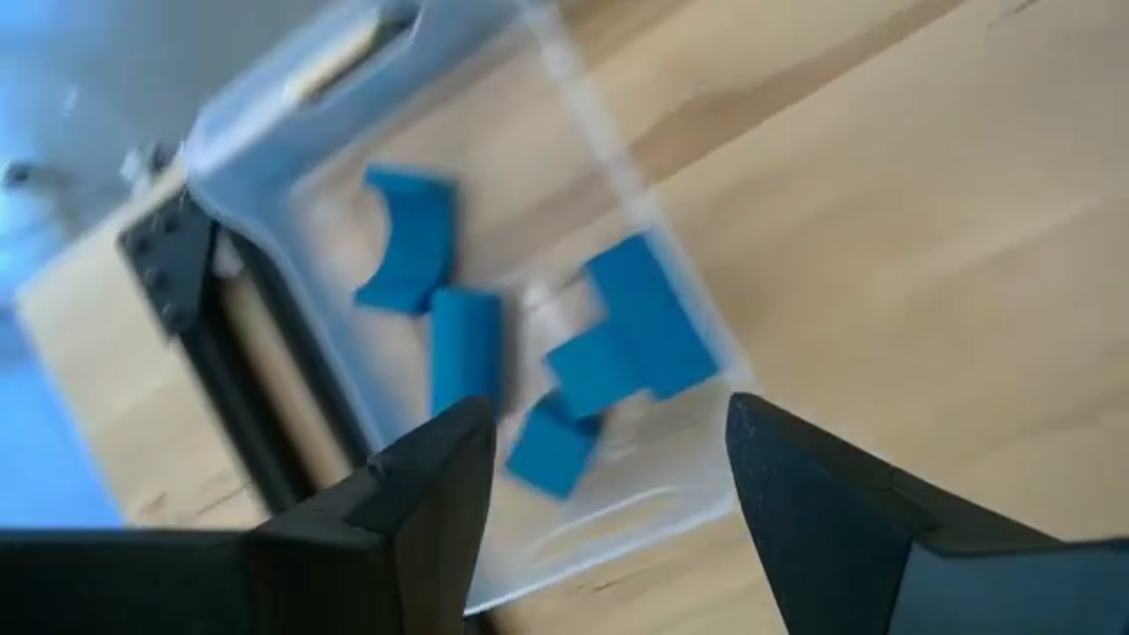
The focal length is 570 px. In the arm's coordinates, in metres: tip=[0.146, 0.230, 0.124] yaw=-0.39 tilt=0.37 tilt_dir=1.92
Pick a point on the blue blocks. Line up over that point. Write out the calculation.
Blue blocks: at (627, 336)
Spot straight below the gripper: (671, 352)
Offset right in the picture ≈ -0.018 m
Offset up in the picture ≈ 0.006 m
Picture right, in the arm's axes = (cos(yaw), sin(yaw)) = (cos(-0.39), sin(-0.39)) = (0.925, -0.380)
Picture up, in the arm's axes = (-sin(yaw), cos(yaw)) = (0.380, 0.925)
Move = offset right × picture right + offset up × picture up = -0.018 × (0.925, -0.380) + 0.006 × (0.380, 0.925) = (-0.014, 0.012) m
Target = tip + move = (0.146, 0.230) + (-0.014, 0.012) = (0.132, 0.242) m
Distance to move = √((-0.014)² + 0.012²) = 0.018 m
Lined up before the move (within 0.02 m)? 0.018 < 0.02, so yes
